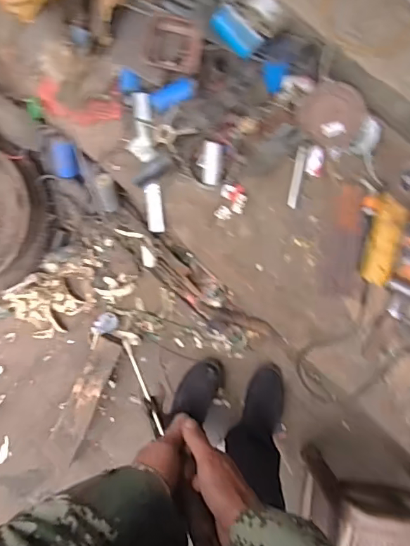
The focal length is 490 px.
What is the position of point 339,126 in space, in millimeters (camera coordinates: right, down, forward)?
(305, -338, 1132)

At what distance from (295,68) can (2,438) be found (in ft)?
4.239

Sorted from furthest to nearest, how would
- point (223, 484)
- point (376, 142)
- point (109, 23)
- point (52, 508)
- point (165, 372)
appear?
1. point (165, 372)
2. point (376, 142)
3. point (109, 23)
4. point (223, 484)
5. point (52, 508)

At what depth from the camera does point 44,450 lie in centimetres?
141.8

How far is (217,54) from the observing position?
1125 mm

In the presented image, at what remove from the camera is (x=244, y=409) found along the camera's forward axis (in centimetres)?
136.4

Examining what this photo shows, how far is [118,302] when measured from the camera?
1.394 meters

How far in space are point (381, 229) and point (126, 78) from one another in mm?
695

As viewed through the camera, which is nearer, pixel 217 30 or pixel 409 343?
pixel 217 30

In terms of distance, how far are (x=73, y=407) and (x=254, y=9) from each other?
111.4cm

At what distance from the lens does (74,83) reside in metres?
1.123

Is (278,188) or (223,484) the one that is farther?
(278,188)

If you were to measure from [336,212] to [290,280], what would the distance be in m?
0.200

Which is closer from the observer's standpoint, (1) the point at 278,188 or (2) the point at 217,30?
(2) the point at 217,30

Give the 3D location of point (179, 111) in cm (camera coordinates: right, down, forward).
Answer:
(-6.4, -39.2, 115.0)

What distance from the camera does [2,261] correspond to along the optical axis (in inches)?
49.55

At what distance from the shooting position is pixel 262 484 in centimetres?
129.3

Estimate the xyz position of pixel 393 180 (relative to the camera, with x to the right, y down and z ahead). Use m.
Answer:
(0.445, -0.223, 1.194)

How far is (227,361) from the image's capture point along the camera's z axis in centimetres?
140.0

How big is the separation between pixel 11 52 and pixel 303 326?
101.9 centimetres

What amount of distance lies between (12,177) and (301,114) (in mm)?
746

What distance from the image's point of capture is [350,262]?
1.195m

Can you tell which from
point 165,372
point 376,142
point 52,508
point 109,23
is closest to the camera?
point 52,508
